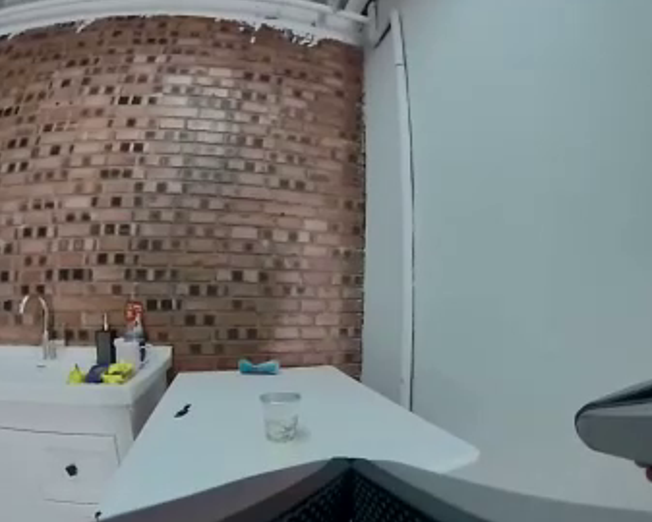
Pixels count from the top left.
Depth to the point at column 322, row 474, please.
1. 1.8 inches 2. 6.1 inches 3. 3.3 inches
3.
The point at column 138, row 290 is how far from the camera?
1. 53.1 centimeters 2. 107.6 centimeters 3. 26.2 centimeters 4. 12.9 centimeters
2.
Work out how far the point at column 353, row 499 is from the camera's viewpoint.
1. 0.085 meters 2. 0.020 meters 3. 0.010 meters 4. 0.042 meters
1.
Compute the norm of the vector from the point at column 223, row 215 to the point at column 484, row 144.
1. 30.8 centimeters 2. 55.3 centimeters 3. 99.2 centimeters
3.
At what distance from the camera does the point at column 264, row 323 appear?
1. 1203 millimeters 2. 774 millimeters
1.
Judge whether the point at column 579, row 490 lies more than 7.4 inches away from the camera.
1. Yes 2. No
1.
